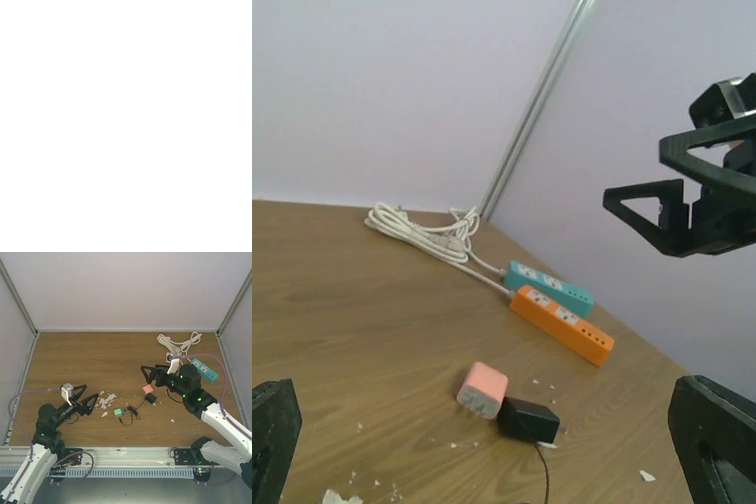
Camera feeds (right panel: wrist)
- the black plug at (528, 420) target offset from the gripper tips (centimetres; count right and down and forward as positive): [+4.4, +22.9, +20.7]
